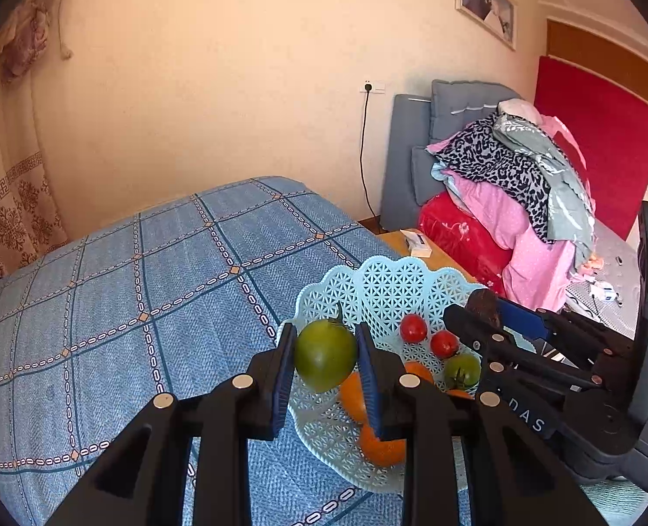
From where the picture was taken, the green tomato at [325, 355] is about 104 millimetres away.
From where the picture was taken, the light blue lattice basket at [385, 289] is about 261 millimetres away.
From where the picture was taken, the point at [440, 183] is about 1301 millimetres away.
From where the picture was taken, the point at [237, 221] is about 389 millimetres away.
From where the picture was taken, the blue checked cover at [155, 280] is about 293 millimetres away.
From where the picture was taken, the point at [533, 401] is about 67 millimetres away.
